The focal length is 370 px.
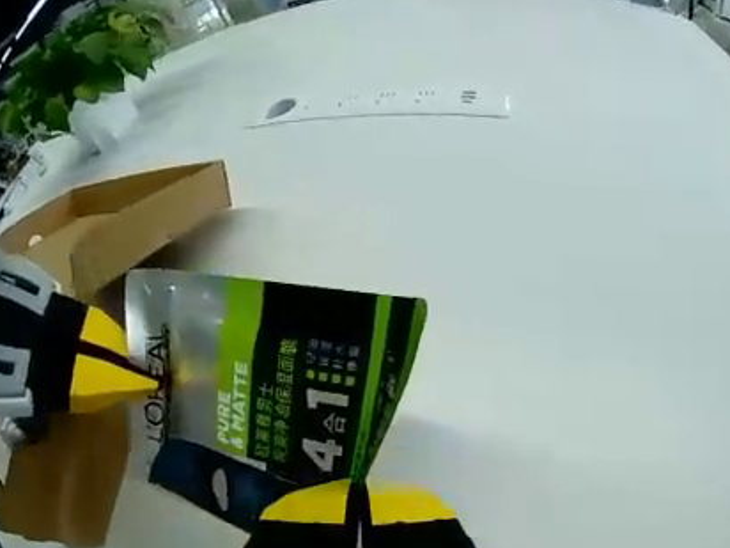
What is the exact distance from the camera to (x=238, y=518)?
0.472 ft

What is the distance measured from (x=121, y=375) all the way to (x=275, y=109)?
363 millimetres

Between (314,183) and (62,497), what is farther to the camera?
(314,183)

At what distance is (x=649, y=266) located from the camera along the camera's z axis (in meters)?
0.184

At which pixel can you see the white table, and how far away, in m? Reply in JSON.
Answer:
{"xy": [640, 256], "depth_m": 0.190}

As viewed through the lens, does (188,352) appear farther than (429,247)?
No

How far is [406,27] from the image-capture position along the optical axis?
0.485 meters

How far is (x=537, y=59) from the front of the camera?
0.353 metres

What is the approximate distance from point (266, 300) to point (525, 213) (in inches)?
6.92

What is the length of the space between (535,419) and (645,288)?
4.26 inches

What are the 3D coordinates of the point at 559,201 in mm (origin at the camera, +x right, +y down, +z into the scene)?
(132, -53, 229)

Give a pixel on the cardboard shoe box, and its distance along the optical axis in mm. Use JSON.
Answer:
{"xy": [116, 219], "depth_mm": 182}

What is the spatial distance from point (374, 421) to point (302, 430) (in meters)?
0.031

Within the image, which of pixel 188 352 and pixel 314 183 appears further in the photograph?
pixel 314 183

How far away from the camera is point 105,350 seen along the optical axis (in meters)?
0.142

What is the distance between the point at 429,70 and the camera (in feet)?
1.235

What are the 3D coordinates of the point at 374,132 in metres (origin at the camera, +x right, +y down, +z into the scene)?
(0.009, -0.129, 0.322)

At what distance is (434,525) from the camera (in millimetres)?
74

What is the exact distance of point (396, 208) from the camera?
26.0 cm
